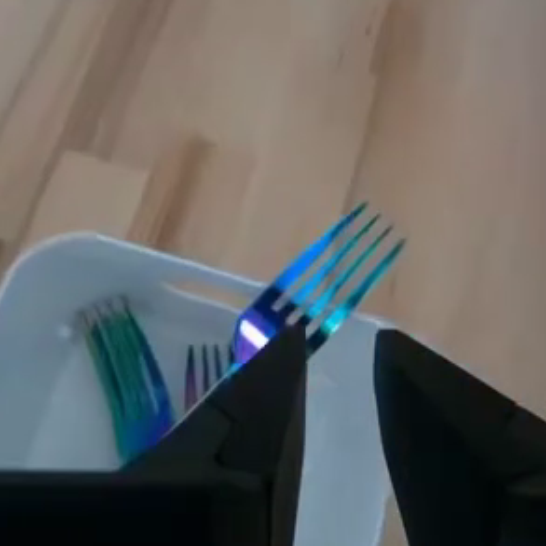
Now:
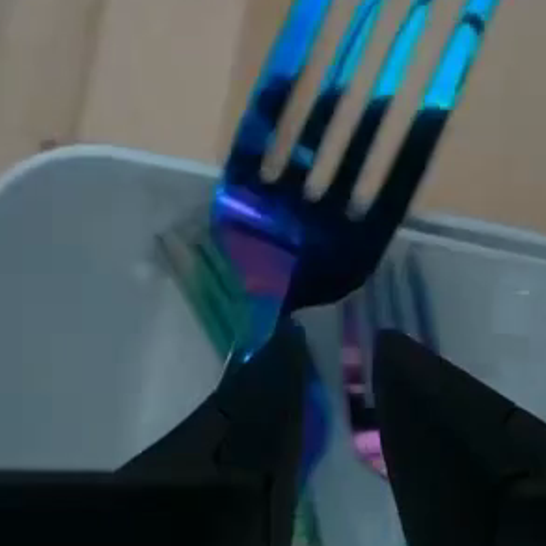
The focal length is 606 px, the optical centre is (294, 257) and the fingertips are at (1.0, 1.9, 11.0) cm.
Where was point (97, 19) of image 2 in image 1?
[50, 173]
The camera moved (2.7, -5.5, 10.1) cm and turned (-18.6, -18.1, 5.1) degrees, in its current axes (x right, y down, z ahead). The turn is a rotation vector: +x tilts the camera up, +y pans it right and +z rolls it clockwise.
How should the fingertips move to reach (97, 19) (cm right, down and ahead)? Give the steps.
In image 1: (50, 173)
Lens distortion: small
With the camera's turn undone = (50, 173) rotated by (18.6, 18.1, -5.1) degrees = (227, -16)
Parallax in x = 227 - 97 = 130 px
Pixels from centre = 227 - 294 = -67 px
Depth = (focal length * move right - pixels from centre * move ahead) / parallax = (606 * 2.7 - (-67) * 10.1) / 130 = (1636.2 - (-676.7)) / 130 = 2312.9 / 130 = 17.8 cm
Right of the camera = (x - centre x) * depth / focal length = (97 - 294) * 17.8 / 606 = -5.8 cm
Down from the camera = (y - centre y) * depth / focal length = (19 - 257) * 17.8 / 606 = -7.0 cm
From the fingertips = (right, down, depth) - fingertips = (-5.8, -7.0, 17.8) - (1.0, 1.9, 11.0) = (-6.8, -8.9, 6.8) cm
Is that point where the fingertips would close? no
